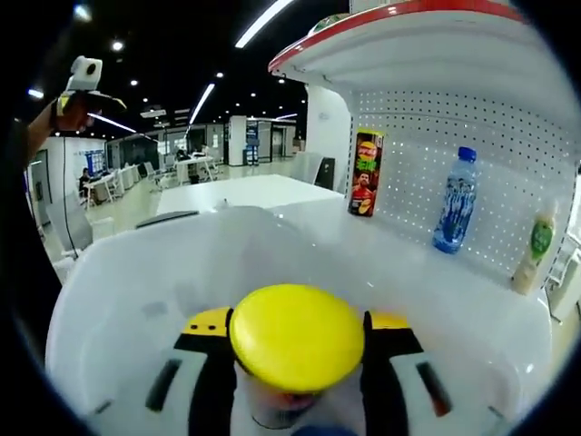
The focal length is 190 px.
What's the front-to-back distance from the yellow lid near (x=296, y=336) to the spot at pixel (x=359, y=163), relative to the camera? No need to be exact. Answer in a sentence.
Compared with the yellow lid near (x=296, y=336), the spot at pixel (x=359, y=163) is farther from the lens by 34 cm.
Please compute the straight-line distance between the spot at pixel (x=260, y=217) and the yellow lid near (x=296, y=336). No need to be exact. Answer in a sentence.
A straight line from the spot at pixel (x=260, y=217) to the yellow lid near (x=296, y=336) would be 22 cm long.
Say which is nearer to the lens: the red chip can near (x=365, y=173) or the counter near (x=427, y=272). Answer in a sentence.
Of the red chip can near (x=365, y=173) and the counter near (x=427, y=272), the shallower in depth is the counter.
Camera-wise, the spot at pixel (x=201, y=125) or the spot at pixel (x=145, y=290), which is closer? Answer in a sentence.
Between the spot at pixel (x=201, y=125) and the spot at pixel (x=145, y=290), the lens is nearest to the spot at pixel (x=145, y=290).
